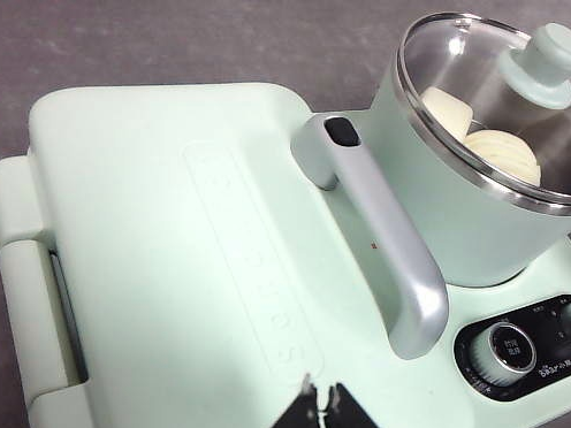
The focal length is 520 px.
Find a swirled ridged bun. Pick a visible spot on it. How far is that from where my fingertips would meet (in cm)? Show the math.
Where the fingertips would meet: at (327, 402), depth ~ 12.3 cm
Swirled ridged bun: at (503, 150), depth ~ 32.5 cm
Forward = object depth - fingertip depth = 32.5 - 12.3 = 20.2 cm
Right of the fingertips ~ 11.1 cm
Down from the fingertips ~ -10.8 cm
Total distance = sqrt(forward**2 + right**2 + down**2) = sqrt(20.2**2 + 11.1**2 + (-10.8)**2) = 25.5 cm
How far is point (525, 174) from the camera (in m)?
0.32
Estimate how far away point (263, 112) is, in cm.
32.4
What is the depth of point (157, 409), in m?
0.21
